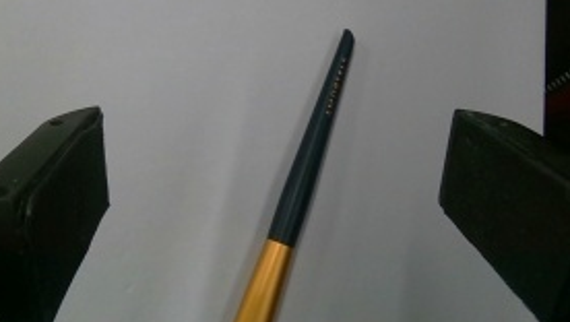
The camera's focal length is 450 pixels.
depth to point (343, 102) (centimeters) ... 21.7
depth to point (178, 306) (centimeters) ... 19.2
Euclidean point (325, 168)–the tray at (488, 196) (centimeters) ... Not in the image
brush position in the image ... (308, 182)
